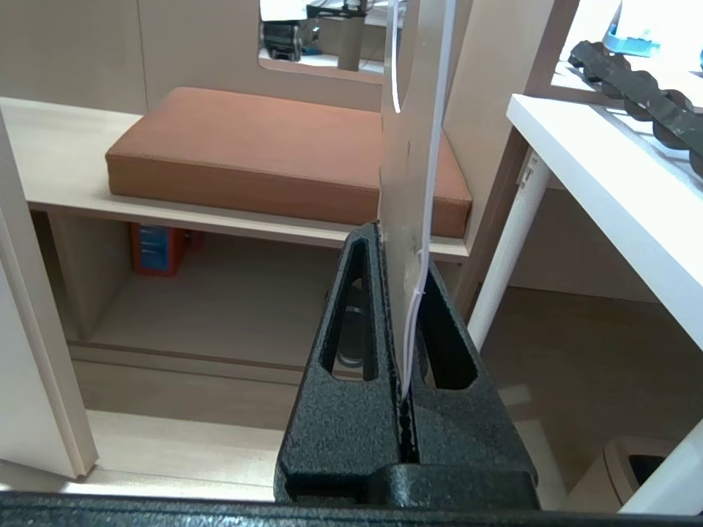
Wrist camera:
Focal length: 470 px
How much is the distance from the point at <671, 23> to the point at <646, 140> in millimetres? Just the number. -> 687
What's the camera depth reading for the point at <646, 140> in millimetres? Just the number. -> 599
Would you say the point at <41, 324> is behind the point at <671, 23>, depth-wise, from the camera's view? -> No
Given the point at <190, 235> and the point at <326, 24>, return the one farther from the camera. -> point at <190, 235>
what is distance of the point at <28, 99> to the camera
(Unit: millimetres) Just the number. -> 1187
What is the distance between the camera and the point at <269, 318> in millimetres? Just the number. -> 1171
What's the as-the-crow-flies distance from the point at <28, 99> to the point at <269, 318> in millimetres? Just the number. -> 852
